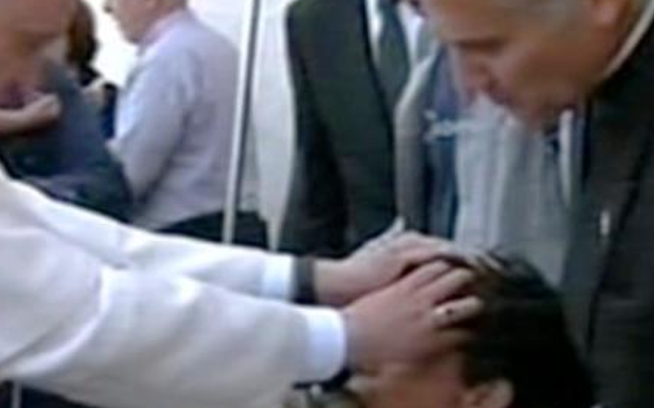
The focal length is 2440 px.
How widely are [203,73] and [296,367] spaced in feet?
11.4

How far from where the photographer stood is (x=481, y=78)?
2.05m

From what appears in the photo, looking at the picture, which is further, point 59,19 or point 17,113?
point 17,113

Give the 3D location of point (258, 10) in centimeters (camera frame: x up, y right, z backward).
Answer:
(46, -16, -584)

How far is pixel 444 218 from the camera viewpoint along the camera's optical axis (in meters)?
3.05

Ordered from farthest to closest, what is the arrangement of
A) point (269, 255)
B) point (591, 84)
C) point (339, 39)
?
1. point (339, 39)
2. point (269, 255)
3. point (591, 84)

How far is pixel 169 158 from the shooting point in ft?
19.0

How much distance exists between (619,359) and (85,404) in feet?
2.24

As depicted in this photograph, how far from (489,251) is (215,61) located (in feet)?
11.0

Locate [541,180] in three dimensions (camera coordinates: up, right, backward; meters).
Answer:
(0.03, 0.24, -2.69)

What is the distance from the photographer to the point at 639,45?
6.54 feet

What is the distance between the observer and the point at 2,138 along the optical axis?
4.67 metres

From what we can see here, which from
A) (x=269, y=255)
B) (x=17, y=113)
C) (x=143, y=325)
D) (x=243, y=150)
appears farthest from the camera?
(x=243, y=150)

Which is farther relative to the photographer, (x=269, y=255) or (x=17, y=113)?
(x=17, y=113)

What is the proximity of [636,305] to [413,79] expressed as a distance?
1252 millimetres

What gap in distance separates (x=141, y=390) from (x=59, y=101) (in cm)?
241

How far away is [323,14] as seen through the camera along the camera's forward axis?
11.7 ft

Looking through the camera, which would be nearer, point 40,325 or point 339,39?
point 40,325

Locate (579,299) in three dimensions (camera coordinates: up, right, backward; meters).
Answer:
(-0.08, 0.22, -2.11)

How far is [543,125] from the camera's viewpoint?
2.15 meters

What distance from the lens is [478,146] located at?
285cm

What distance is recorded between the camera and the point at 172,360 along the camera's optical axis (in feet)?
7.90

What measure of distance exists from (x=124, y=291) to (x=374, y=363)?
0.85 feet
